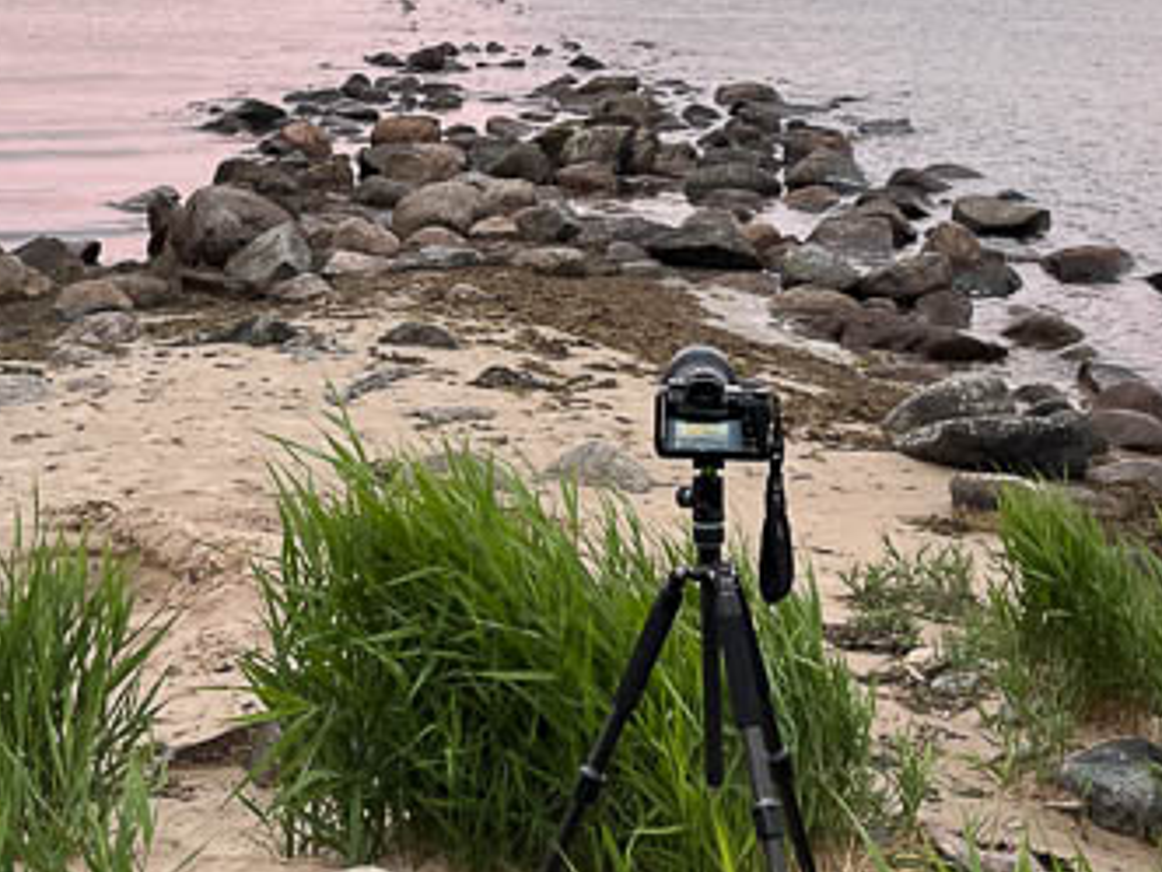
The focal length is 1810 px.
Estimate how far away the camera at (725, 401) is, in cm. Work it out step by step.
Edges: (654, 406), (779, 406)
True size ≈ 21.4 cm
Size in pixels = 779 − 654 = 125 px
Distance = focal length × true size / size in pixels = 1810 × 21.4 / 125 = 309.9 cm
